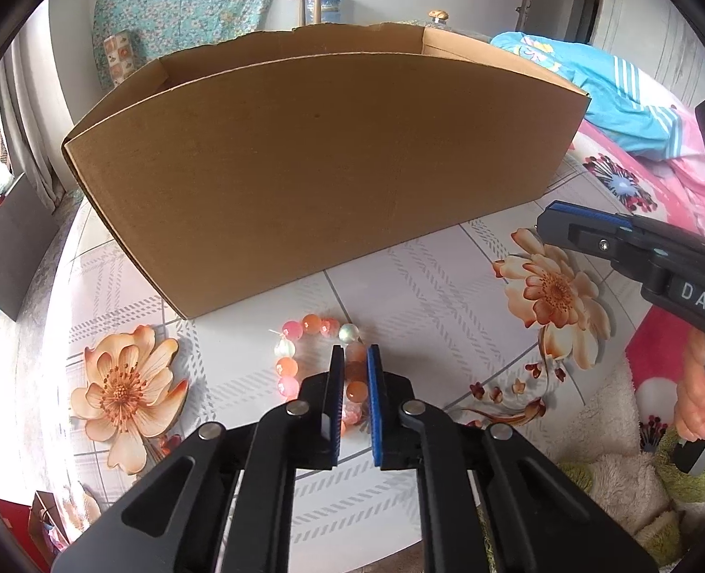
What is the depth value of the spot at x=182, y=351?
128mm
Is it more than 310mm from the camera to the flowered tablecloth near x=446, y=314? Return a boolean.
False
Give me the range from the camera to the box near x=317, y=176.
102mm
Estimate the camera's range to the spot at x=355, y=529.
88mm
In this picture, how far from the camera is the spot at x=518, y=238?
183mm
Between the spot at x=314, y=186 and the spot at x=270, y=267, which is further from where the shot was taken?
The spot at x=270, y=267
Who's closer to the camera, the spot at x=159, y=403 or the spot at x=450, y=185?
The spot at x=159, y=403
The box near x=317, y=176 to the spot at x=270, y=267, how far?
54mm
